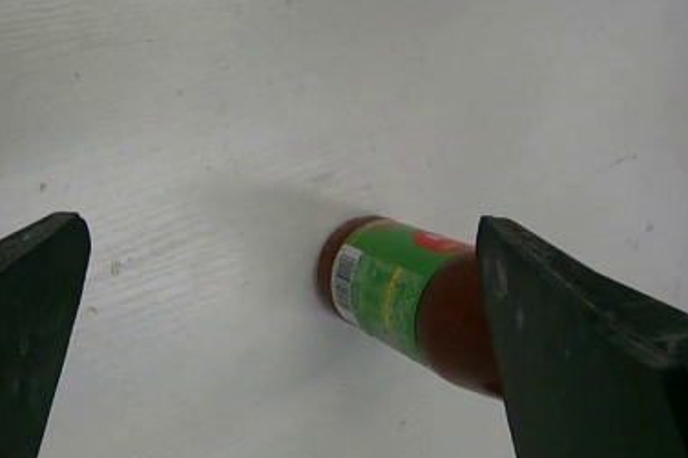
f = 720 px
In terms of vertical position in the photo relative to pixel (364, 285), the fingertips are further up.
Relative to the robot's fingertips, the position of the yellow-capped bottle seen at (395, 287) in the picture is lower.
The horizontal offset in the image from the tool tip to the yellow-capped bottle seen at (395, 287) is 4 cm right.
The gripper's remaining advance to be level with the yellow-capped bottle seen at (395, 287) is 6 cm.
